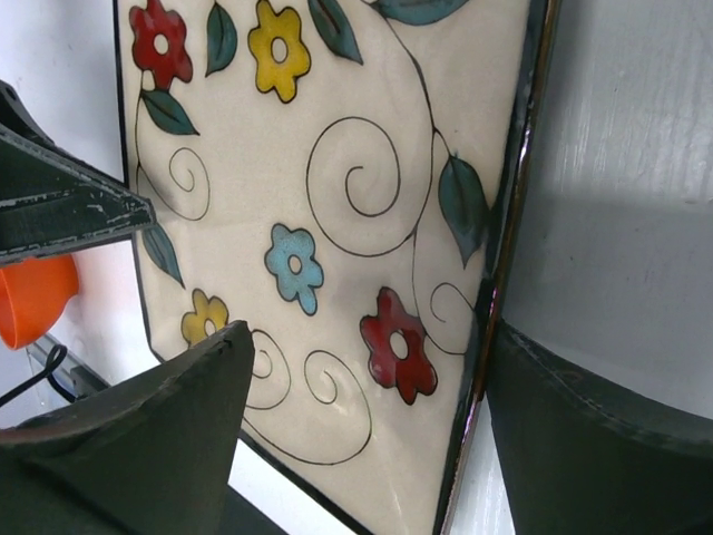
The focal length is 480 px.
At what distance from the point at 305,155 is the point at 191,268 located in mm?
107

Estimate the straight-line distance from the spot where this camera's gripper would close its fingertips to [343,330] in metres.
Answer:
0.042

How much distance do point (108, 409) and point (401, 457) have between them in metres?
0.129

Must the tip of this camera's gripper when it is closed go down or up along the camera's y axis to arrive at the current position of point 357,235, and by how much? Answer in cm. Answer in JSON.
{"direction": "up", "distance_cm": 3.1}

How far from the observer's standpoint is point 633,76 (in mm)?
111

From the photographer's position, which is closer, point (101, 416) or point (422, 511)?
point (101, 416)

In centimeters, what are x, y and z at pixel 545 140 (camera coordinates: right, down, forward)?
(5.1, -3.4, 12.8)

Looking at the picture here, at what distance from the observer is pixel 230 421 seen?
12.4 cm

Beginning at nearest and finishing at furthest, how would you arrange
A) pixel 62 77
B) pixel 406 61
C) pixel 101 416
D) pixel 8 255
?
pixel 101 416 < pixel 406 61 < pixel 8 255 < pixel 62 77

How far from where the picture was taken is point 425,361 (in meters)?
0.165

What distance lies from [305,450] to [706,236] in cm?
18.4

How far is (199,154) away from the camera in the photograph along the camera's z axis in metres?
0.229

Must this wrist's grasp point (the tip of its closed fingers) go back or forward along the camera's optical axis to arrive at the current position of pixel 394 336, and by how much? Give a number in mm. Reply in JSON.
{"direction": "forward", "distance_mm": 23}

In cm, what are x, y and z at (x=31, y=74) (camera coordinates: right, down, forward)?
(-25.7, -15.3, 38.7)

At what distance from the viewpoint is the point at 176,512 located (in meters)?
0.091

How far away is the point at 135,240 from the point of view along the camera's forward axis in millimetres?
293

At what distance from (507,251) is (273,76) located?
11.3 centimetres

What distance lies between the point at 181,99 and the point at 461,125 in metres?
0.150

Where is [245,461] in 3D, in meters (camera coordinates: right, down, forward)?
(-0.066, 0.117, 0.288)

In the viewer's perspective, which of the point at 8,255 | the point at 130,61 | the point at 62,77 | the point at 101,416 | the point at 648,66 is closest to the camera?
the point at 101,416

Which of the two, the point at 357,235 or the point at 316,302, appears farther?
the point at 316,302

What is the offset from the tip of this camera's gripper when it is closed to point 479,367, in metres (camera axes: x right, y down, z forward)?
(0.036, 0.012, 0.000)

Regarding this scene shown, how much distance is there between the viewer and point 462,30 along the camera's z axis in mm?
133

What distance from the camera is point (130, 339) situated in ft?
1.214

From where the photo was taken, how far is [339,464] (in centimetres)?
21.2

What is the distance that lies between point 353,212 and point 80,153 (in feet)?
0.908

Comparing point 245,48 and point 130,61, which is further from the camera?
point 130,61
